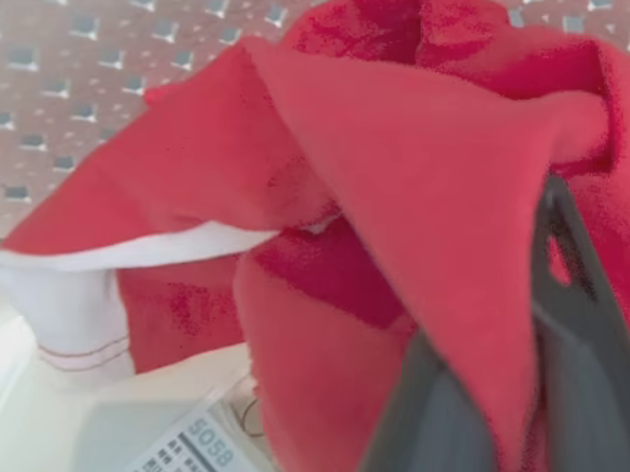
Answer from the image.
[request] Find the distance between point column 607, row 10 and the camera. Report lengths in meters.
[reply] 0.118
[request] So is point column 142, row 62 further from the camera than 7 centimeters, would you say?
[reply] yes
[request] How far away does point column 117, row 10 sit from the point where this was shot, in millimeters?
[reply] 156
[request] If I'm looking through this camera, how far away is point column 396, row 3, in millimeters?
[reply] 149
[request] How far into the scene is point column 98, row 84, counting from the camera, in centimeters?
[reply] 17.5
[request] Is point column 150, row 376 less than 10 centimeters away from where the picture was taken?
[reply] no
